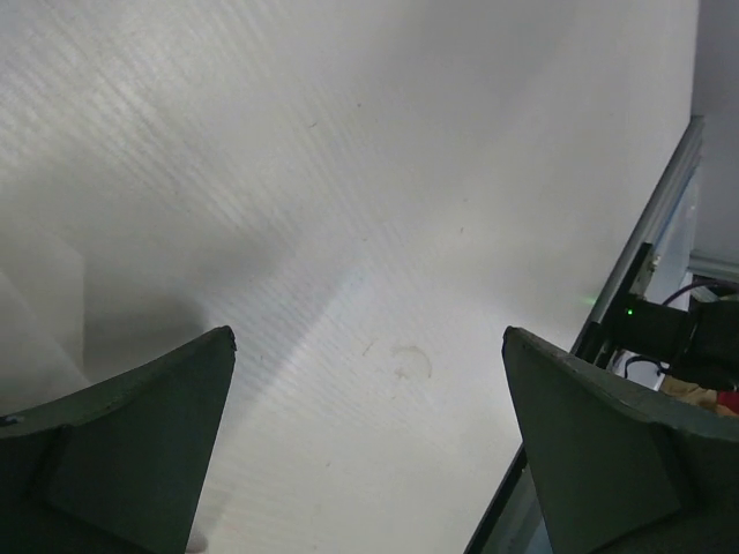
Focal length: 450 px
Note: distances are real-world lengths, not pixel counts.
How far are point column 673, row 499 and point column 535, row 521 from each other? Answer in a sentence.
A string stretched from point column 673, row 499 to point column 535, row 521 would measure 0.52 m.

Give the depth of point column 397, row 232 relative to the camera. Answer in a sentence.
The camera sees point column 397, row 232 at a depth of 0.21 m.

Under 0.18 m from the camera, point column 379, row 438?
Nope.

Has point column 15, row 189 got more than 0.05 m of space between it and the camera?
Yep.

